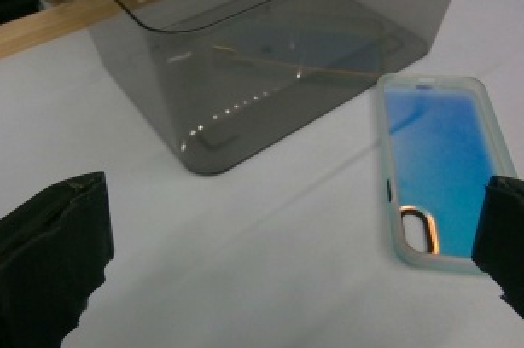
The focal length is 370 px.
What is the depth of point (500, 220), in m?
0.079
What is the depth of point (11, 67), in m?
0.299
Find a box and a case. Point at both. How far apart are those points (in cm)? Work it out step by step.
Box: pixel (272, 53), depth ≈ 18.4 cm
Case: pixel (437, 169), depth ≈ 22.5 cm
Gap in the image plane ≈ 11.8 cm
Depth gap = 22.5 − 18.4 = 4.1 cm
Total distance = √(gap in the image plane² + depth gap²) = √(11.8² + 4.1²) = 12.5 cm
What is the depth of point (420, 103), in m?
0.261
